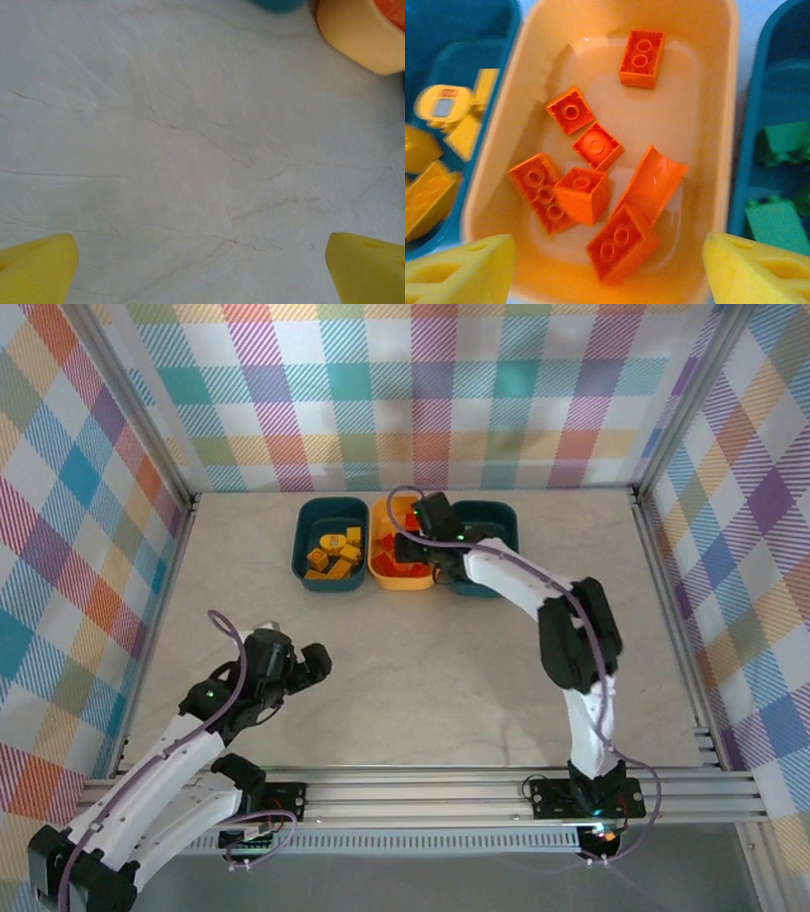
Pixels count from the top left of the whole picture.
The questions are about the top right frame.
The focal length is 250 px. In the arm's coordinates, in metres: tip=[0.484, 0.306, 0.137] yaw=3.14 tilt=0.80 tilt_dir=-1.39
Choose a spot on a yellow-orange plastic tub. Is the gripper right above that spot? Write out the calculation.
Yellow-orange plastic tub: pixel (509, 127)
Spot straight below the gripper: (630, 242)
Gap right in the image ~ -0.089 m
Gap up in the image ~ 0.086 m
Image right, in the arm's axes = (cos(yaw), sin(yaw)) = (cos(3.14), sin(3.14)) = (-1.000, 0.002)
Image up, in the arm's axes = (-sin(yaw), cos(yaw)) = (-0.002, -1.000)
Move = gap right * image right + gap up * image up = -0.089 * (-1.000, 0.002) + 0.086 * (-0.002, -1.000) = (0.089, -0.086) m
Target = tip + move = (0.484, 0.306) + (0.089, -0.086) = (0.573, 0.220) m
Length of the move = sqrt(0.089**2 + (-0.086)**2) = 0.124 m
Lined up (within 0.02 m)? 0.124 >= 0.02, so no
